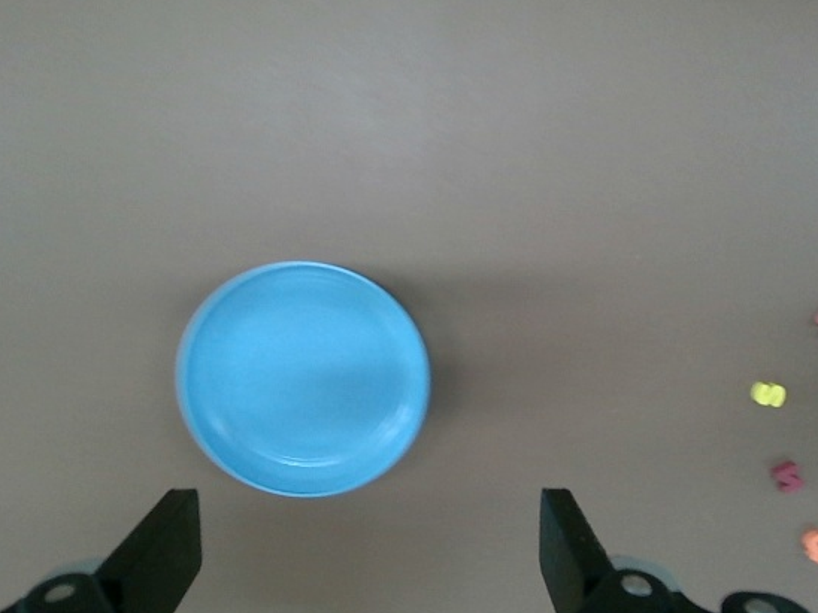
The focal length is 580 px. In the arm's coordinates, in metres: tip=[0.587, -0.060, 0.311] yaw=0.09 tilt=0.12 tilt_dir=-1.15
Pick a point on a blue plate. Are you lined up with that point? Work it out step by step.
Blue plate: pixel (305, 364)
Going straight down, the gripper lands at: (380, 287)
Offset right in the picture ~ -0.063 m
Offset up in the picture ~ -0.067 m
Picture right, in the arm's axes = (cos(yaw), sin(yaw)) = (cos(0.09), sin(0.09)) = (0.996, 0.090)
Picture up, in the arm's axes = (-sin(yaw), cos(yaw)) = (-0.090, 0.996)
Move = offset right * picture right + offset up * picture up = -0.063 * (0.996, 0.090) + (-0.067) * (-0.090, 0.996) = (-0.057, -0.072) m
Goal = tip + move = (0.587, -0.060) + (-0.057, -0.072) = (0.530, -0.132) m
Distance to move = sqrt((-0.057)**2 + (-0.072)**2) = 0.092 m
Lined up (within 0.02 m)? 0.092 >= 0.02, so no
